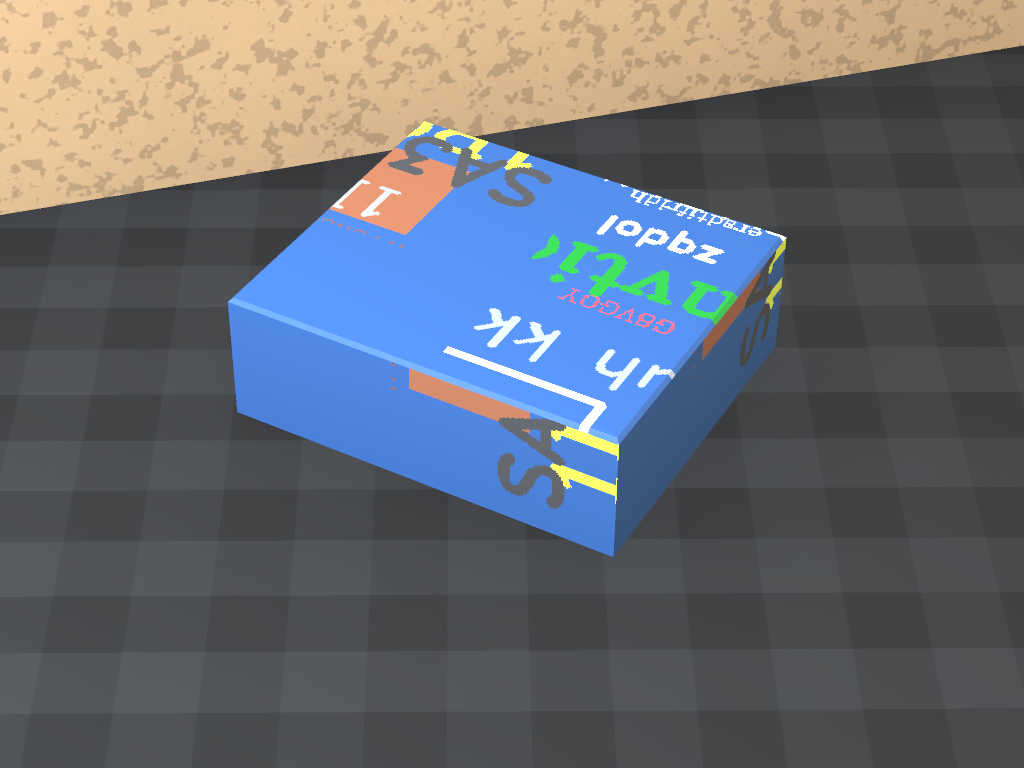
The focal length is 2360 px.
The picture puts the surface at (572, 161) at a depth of 20.9 inches.
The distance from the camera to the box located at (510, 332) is 17.2 inches.
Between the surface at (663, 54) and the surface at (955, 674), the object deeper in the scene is the surface at (663, 54).
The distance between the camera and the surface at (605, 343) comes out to 17.1 inches.
